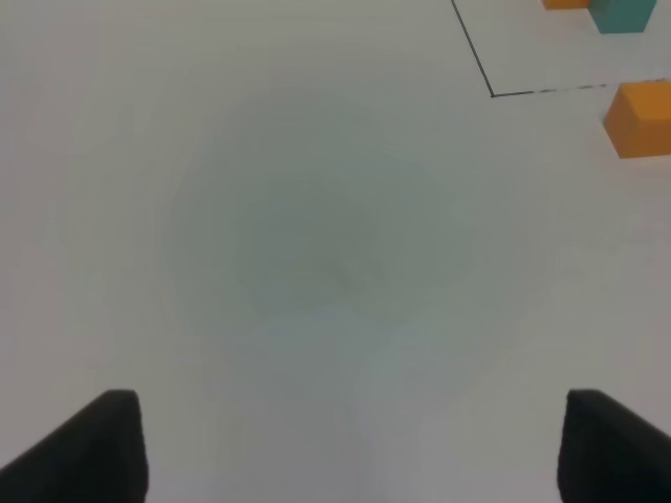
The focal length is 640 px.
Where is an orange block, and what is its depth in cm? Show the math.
Location: (636, 123)
Opposite edges: (637, 83), (637, 156)
Span in pixels = 156 - 83 = 73 px
True span ≈ 5.4 cm
Distance from the camera = focal length * true span / span in pixels = 640 * 5.4 / 73 = 47.3 cm
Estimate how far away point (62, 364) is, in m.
0.382
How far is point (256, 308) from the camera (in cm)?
40.6
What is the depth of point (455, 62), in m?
0.551
